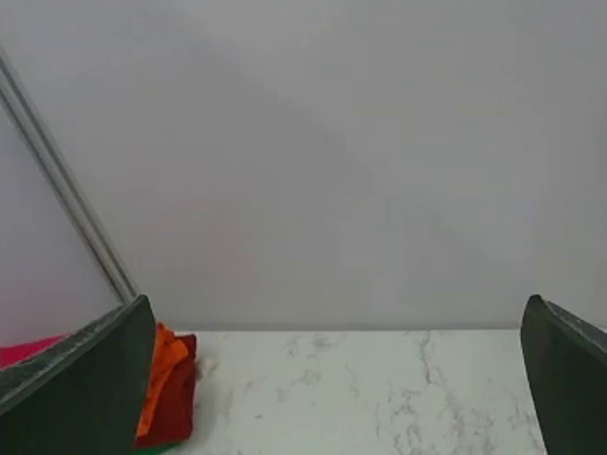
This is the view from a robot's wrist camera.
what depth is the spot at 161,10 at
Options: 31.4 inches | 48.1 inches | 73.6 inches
31.4 inches
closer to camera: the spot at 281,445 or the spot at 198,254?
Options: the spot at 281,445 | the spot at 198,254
the spot at 281,445
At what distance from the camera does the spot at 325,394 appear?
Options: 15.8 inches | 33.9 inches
33.9 inches
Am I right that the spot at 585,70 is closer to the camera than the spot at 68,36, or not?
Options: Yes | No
Yes
